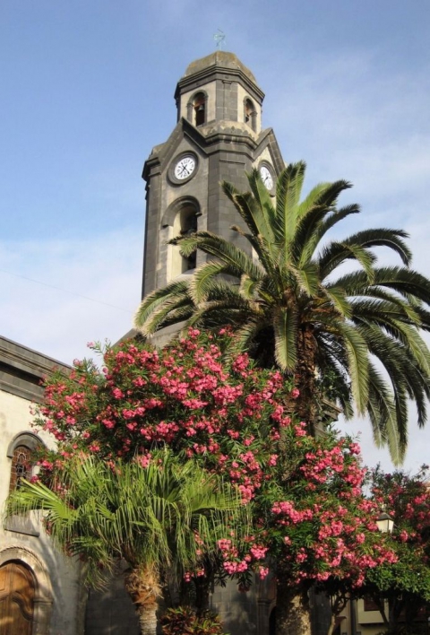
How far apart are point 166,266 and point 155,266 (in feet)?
1.42

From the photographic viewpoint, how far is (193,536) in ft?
44.8

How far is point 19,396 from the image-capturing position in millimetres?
21766

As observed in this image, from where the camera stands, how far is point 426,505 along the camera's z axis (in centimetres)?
2262

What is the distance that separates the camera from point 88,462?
14.5 metres

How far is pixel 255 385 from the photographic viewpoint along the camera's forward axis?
1614cm

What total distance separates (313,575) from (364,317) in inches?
229

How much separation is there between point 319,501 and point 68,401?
17.2 feet

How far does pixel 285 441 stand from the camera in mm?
16703

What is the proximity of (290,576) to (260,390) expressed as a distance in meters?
3.72

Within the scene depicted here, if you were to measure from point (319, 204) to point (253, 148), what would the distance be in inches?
408

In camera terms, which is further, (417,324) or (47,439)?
(47,439)

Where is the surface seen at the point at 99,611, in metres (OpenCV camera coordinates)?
(-3.20, 8.15, 22.89)

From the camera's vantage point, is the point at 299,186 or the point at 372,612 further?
the point at 372,612

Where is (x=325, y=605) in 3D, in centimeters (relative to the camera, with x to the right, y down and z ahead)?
(338, 881, 2520)

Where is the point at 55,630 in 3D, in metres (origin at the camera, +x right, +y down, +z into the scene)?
(-4.14, 8.16, 21.48)

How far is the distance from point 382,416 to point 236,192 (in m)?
6.18

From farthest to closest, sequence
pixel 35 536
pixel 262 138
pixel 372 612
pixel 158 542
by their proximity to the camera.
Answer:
pixel 372 612 → pixel 262 138 → pixel 35 536 → pixel 158 542

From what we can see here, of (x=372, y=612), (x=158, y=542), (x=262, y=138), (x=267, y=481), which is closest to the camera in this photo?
(x=158, y=542)

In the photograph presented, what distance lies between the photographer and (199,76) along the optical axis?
2978 cm

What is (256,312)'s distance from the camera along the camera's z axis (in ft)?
58.5

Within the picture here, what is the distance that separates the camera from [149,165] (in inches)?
1162
